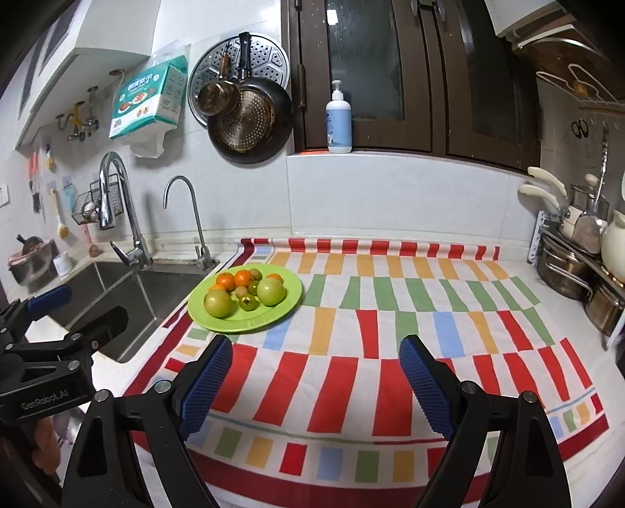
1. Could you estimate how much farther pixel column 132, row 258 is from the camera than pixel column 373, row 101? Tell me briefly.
78 mm, approximately.
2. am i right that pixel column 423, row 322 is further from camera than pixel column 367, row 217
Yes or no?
No.
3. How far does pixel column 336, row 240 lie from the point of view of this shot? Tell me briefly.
That's 591 mm.
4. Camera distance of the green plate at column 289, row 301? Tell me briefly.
About 406 mm.
